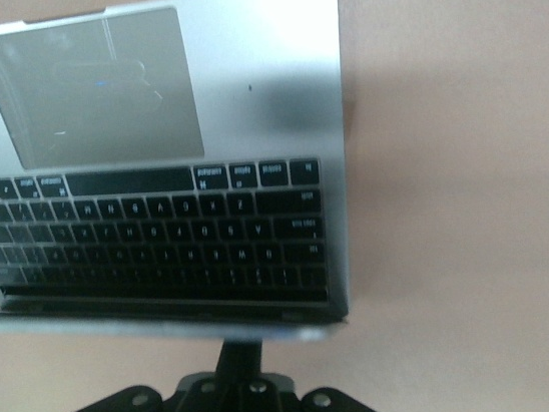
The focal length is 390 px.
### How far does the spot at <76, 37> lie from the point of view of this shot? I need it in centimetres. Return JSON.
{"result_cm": 22.4}

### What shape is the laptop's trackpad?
A rectangle

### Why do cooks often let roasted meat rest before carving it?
Resting helps the meat hold on to its juices when it is cut.

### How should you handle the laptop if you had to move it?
Gently, by its edges, keeping it level

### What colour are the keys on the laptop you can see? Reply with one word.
Black

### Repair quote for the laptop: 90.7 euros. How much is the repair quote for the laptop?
The repair quote is 90.7 euros.

